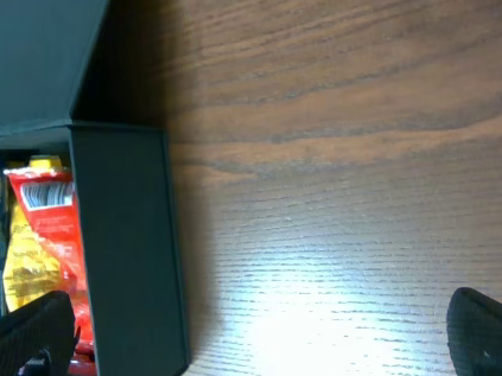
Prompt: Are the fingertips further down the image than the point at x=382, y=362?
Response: no

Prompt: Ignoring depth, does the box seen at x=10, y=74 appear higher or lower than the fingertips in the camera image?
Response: higher

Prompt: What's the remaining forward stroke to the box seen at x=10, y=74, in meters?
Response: 0.185 m

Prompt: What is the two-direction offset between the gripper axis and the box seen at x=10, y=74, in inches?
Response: left: 6.4 in, then up: 1.1 in

